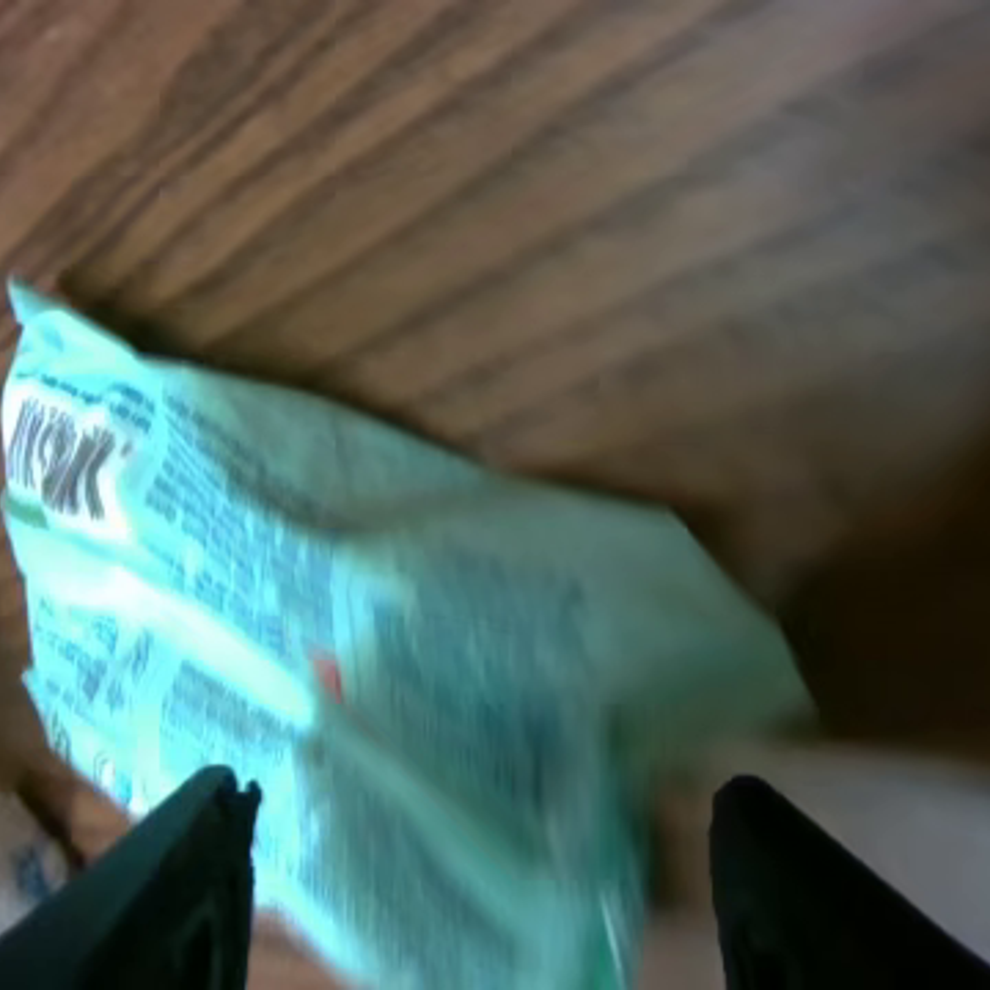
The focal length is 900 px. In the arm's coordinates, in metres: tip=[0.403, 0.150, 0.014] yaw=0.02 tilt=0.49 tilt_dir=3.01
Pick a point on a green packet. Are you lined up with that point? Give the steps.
Green packet: at (446, 642)
Where the gripper would land: (560, 744)
Gap right in the picture ≈ -0.016 m
Gap up in the picture ≈ 0.010 m
Picture right, in the arm's axes = (cos(yaw), sin(yaw)) = (cos(0.02), sin(0.02)) = (1.000, 0.020)
Picture up, in the arm's axes = (-sin(yaw), cos(yaw)) = (-0.020, 1.000)
Move = gap right * picture right + gap up * picture up = -0.016 * (1.000, 0.020) + 0.010 * (-0.020, 1.000) = (-0.016, 0.010) m
Goal = tip + move = (0.403, 0.150) + (-0.016, 0.010) = (0.387, 0.160) m
Length of the move = sqrt((-0.016)^2 + 0.010^2) = 0.019 m
Lined up (within 0.02 m)? 0.019 < 0.02, so yes
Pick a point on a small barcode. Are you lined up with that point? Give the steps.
Small barcode: at (56, 455)
Where the gripper would land: (560, 744)
Gap right in the picture ≈ -0.085 m
Gap up in the picture ≈ 0.024 m
Picture right, in the arm's axes = (cos(yaw), sin(yaw)) = (cos(0.02), sin(0.02)) = (1.000, 0.020)
Picture up, in the arm's axes = (-sin(yaw), cos(yaw)) = (-0.020, 1.000)
Move = gap right * picture right + gap up * picture up = -0.085 * (1.000, 0.020) + 0.024 * (-0.020, 1.000) = (-0.085, 0.022) m
Goal = tip + move = (0.403, 0.150) + (-0.085, 0.022) = (0.318, 0.172) m
Length of the move = sqrt((-0.085)^2 + 0.022^2) = 0.088 m
Lined up (within 0.02 m)? 0.088 >= 0.02, so no
